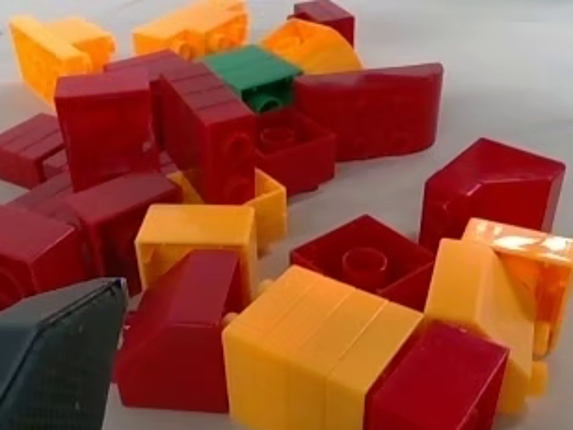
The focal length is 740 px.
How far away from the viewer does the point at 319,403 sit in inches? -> 6.3
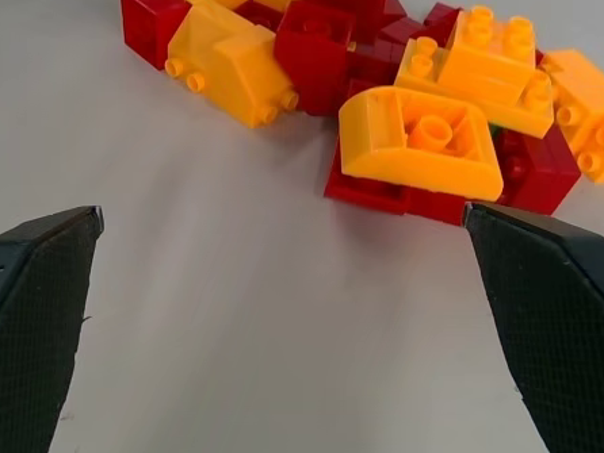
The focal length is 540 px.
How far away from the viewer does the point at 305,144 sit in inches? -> 9.0
